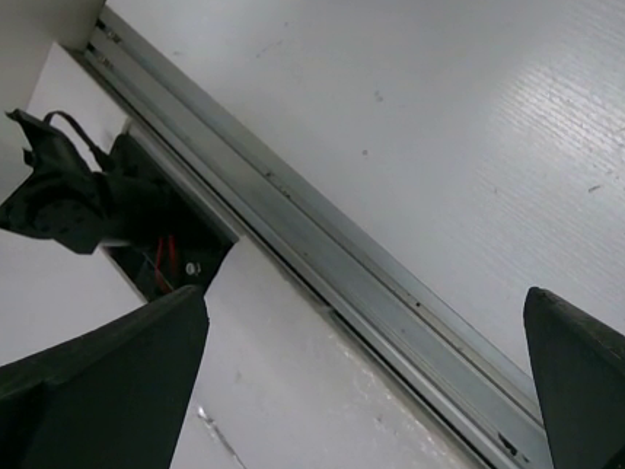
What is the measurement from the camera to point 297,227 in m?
0.450

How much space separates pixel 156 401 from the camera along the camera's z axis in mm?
123

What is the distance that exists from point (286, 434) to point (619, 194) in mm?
287

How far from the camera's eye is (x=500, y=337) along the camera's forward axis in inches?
12.99

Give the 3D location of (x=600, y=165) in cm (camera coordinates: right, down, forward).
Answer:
(15.8, -3.8, 29.6)

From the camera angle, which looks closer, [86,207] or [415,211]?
[415,211]

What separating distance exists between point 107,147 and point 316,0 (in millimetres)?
282

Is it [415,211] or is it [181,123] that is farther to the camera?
[181,123]

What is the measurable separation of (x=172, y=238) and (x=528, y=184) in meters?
0.321

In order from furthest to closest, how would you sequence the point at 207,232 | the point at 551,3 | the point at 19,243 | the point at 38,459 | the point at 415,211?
1. the point at 19,243
2. the point at 207,232
3. the point at 415,211
4. the point at 551,3
5. the point at 38,459

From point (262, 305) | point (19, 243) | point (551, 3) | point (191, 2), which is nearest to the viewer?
point (551, 3)

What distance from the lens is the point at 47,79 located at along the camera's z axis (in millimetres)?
699

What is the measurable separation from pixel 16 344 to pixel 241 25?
474 mm

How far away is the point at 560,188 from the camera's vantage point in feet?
1.020

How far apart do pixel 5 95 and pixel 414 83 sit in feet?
1.738

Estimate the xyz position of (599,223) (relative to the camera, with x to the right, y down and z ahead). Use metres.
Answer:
(0.157, -0.006, 0.295)

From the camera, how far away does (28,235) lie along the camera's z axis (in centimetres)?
44.5

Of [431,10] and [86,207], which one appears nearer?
[431,10]

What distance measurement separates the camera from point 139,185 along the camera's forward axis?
1.667ft

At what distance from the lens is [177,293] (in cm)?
14.1

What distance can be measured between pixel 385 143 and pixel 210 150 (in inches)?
7.48

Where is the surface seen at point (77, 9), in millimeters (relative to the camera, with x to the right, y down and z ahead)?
(-266, -258, 685)

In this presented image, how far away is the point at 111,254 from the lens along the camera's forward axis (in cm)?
60.2
